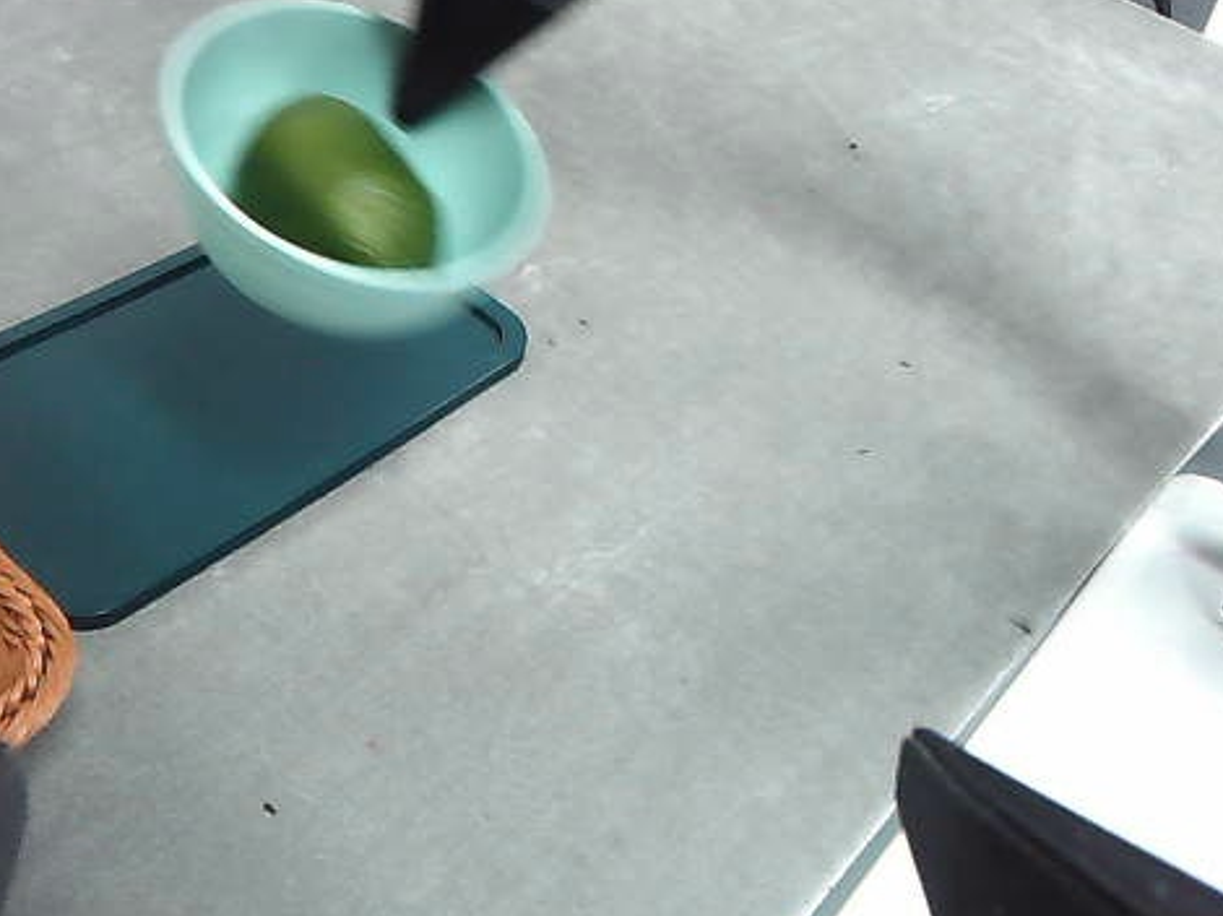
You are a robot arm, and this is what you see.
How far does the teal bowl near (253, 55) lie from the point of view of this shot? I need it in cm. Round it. roughly 47cm
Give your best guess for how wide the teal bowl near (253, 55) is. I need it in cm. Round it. roughly 15cm
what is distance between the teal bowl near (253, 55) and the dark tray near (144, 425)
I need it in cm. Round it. roughly 16cm
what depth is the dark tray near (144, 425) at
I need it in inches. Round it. roughly 20in
